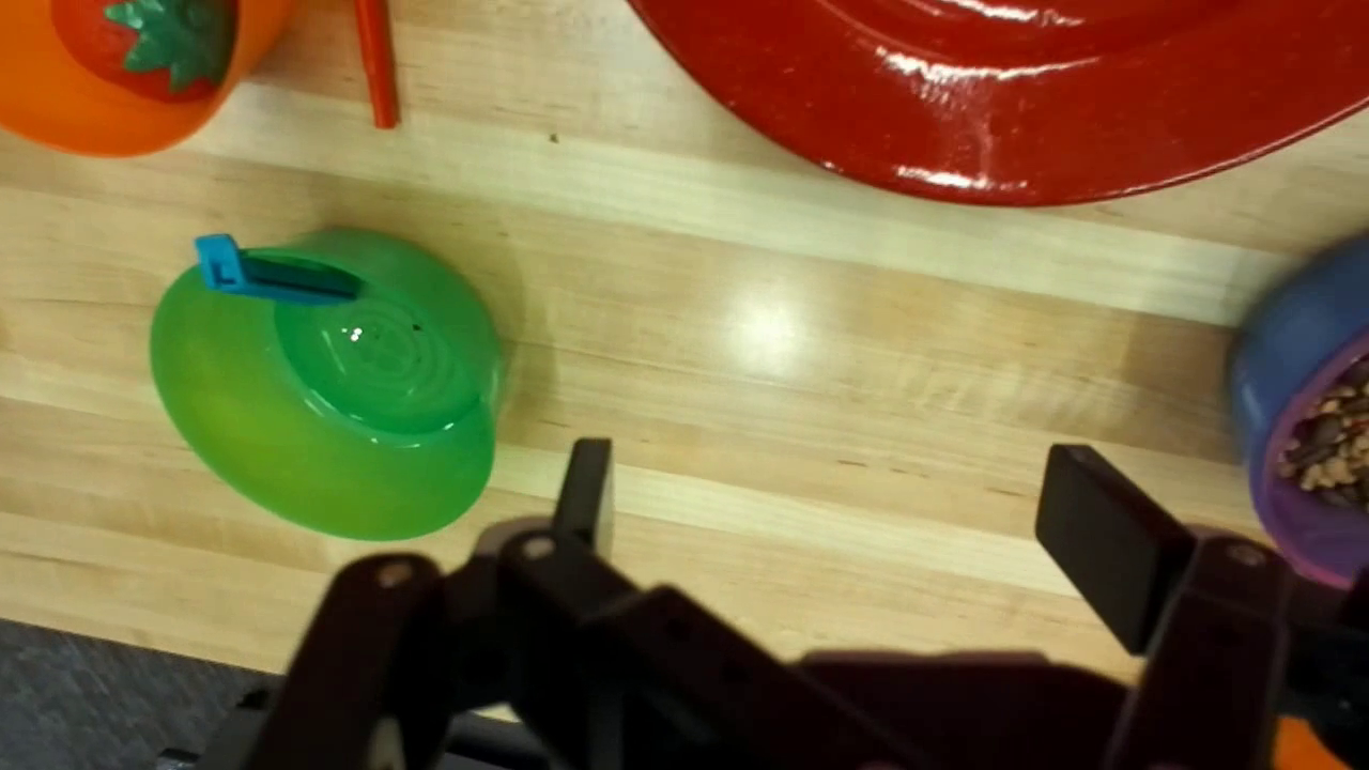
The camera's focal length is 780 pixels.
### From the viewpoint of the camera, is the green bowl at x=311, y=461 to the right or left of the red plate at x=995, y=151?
left

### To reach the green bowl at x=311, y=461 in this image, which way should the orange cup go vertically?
down

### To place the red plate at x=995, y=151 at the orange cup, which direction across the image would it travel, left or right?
left

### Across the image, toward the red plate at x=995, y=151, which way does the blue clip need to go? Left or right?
right

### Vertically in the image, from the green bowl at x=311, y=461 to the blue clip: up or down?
up

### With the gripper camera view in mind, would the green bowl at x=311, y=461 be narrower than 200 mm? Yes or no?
yes

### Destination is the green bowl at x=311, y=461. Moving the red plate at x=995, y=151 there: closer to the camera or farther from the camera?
farther

